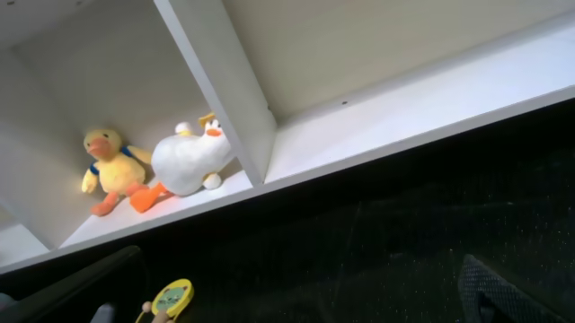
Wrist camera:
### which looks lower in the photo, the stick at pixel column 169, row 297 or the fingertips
the stick at pixel column 169, row 297

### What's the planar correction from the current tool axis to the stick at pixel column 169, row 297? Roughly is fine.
142 millimeters left, then 230 millimeters down

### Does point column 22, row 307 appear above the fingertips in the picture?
no

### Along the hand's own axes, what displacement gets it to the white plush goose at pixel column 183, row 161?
125 millimeters left, then 88 millimeters down, then 231 millimeters forward

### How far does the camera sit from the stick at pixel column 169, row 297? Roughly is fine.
347 millimeters

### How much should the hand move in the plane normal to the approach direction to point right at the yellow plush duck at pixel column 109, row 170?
274 millimeters left, then 145 millimeters down

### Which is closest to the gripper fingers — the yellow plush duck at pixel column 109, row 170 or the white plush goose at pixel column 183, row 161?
the white plush goose

